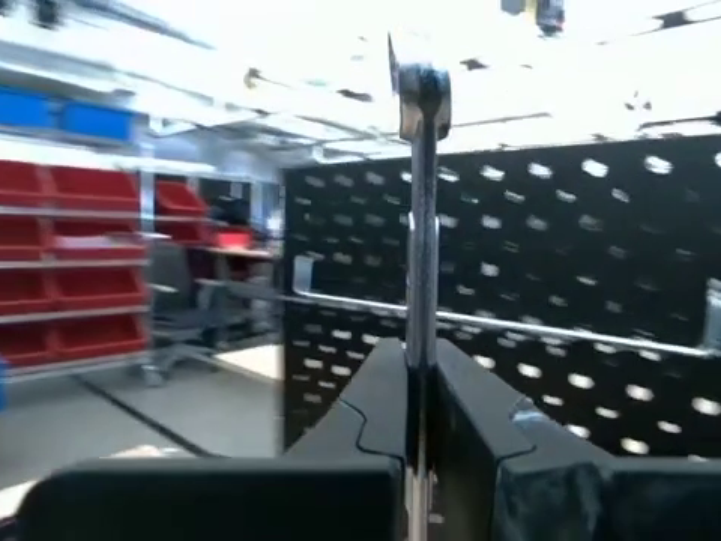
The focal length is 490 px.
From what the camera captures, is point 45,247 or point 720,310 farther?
point 45,247

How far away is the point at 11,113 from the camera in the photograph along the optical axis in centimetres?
283.0

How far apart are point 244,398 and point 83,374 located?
1.241 metres

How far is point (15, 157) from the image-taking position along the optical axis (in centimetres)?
296.3

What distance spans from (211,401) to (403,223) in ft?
9.983

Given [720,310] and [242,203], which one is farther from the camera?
[242,203]

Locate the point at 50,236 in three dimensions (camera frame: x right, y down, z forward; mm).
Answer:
(-1841, -200, 2890)

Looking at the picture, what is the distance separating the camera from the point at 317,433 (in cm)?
6.4

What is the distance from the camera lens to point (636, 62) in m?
3.010

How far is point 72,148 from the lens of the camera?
3.095 meters

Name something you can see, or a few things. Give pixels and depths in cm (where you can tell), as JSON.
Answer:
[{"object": "silver hook rail", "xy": [543, 325], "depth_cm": 24.0}, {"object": "silver wrench", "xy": [418, 196]}]

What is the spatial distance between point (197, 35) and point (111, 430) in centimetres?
269.8

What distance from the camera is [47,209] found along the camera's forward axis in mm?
2882

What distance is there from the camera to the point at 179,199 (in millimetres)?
3622

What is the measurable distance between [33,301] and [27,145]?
96.9 cm

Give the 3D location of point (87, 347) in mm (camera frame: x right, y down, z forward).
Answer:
(-1719, 488, 3069)

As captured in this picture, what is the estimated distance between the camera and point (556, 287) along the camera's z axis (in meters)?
0.236

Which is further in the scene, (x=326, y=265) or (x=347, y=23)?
(x=347, y=23)
